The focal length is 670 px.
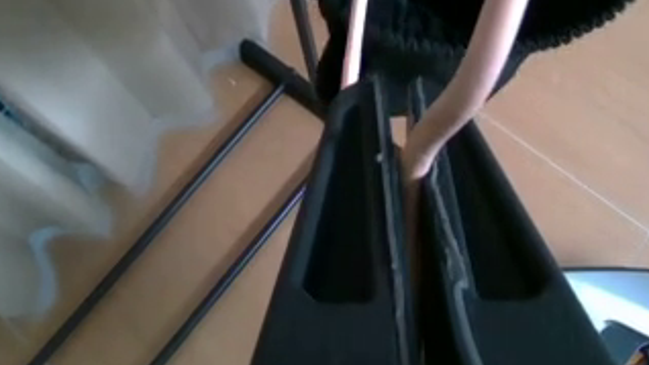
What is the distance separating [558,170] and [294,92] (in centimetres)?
52.0

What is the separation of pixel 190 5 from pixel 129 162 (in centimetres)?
32.4

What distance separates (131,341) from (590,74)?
3.242ft

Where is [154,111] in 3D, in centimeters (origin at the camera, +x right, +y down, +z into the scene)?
(-32.5, -13.9, 127.9)

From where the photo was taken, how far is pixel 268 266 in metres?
1.220

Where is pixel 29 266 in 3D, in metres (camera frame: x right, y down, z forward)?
(-0.539, 0.151, 1.248)

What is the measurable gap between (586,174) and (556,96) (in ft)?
0.540

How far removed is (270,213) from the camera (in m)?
1.251

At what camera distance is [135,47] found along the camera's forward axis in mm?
1077

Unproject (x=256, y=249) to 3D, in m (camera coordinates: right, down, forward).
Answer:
(-0.123, 0.120, 1.223)

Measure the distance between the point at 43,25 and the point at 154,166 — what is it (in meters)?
0.438

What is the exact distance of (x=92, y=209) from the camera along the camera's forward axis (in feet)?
4.099

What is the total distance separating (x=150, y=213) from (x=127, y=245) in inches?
2.85

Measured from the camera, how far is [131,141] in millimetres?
1262

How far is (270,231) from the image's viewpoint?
4.032ft

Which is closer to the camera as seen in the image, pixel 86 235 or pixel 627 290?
pixel 627 290

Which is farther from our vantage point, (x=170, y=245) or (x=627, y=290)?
(x=170, y=245)

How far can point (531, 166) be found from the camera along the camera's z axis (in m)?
1.211

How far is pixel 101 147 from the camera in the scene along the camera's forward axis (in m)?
1.172

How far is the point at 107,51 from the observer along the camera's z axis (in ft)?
3.519
